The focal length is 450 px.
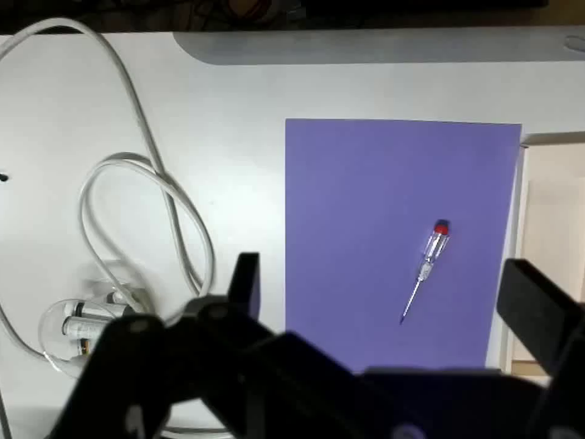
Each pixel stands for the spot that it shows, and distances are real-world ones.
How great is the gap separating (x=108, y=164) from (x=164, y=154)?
7.0 cm

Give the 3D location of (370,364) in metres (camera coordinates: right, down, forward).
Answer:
(0.104, 0.193, 0.592)

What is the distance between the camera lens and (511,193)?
506 mm

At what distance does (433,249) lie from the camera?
534 millimetres

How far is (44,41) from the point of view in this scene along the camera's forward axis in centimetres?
51.5

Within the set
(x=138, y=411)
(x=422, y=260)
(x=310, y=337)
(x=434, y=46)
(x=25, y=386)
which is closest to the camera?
(x=138, y=411)

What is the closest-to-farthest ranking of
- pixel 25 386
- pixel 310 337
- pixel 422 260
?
pixel 422 260 < pixel 310 337 < pixel 25 386

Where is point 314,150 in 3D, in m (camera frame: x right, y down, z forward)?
(0.026, -0.080, 0.517)

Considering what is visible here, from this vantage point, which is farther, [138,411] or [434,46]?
[434,46]

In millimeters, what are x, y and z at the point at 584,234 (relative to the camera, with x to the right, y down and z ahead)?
(336, 17, 511)

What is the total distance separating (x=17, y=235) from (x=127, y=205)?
16.0cm

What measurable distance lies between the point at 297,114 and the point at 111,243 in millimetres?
292

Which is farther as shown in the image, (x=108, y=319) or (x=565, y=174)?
(x=108, y=319)

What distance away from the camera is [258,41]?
49.2cm

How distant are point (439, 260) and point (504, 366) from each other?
15.9 cm

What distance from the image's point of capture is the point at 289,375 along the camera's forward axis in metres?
0.085

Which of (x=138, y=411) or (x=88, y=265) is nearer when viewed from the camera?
(x=138, y=411)

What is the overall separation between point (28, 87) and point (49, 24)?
7.8 centimetres

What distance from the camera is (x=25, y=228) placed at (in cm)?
58.7

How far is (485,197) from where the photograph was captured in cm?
51.1

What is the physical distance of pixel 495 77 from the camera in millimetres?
472

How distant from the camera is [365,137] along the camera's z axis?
50.6 cm

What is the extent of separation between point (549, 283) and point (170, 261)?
0.505 metres
